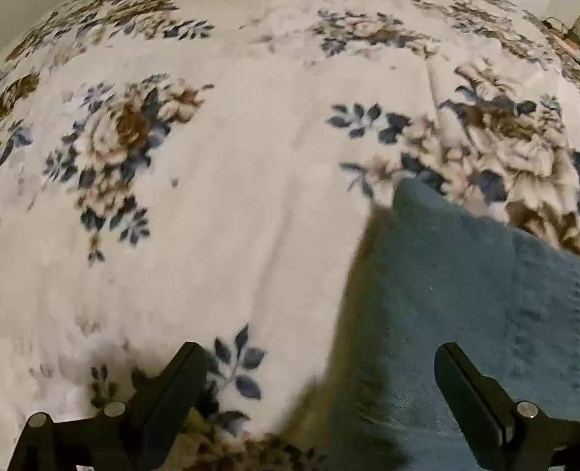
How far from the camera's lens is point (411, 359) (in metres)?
0.165

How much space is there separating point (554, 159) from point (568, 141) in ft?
0.281

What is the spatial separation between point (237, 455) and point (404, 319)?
0.483ft

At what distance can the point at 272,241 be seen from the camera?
0.226 meters

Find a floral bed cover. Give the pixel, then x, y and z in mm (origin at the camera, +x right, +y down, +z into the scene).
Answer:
[226, 197], at (-52, -31, 245)

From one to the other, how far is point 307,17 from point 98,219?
1.382 feet

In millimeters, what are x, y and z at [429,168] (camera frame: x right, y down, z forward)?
(126, -63, 255)

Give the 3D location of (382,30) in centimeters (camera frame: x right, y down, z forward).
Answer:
(14.0, -33.5, 39.9)

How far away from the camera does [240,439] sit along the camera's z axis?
17.3 centimetres

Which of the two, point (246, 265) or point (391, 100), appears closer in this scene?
point (246, 265)

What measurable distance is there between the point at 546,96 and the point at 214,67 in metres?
0.535

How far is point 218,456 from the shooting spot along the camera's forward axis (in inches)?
6.60

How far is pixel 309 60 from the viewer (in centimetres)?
33.6

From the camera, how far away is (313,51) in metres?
0.349

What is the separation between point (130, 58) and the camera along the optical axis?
35.1cm

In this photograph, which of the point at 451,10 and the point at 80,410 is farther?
the point at 451,10

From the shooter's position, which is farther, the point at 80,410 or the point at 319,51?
the point at 319,51

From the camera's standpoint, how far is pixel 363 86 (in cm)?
31.3
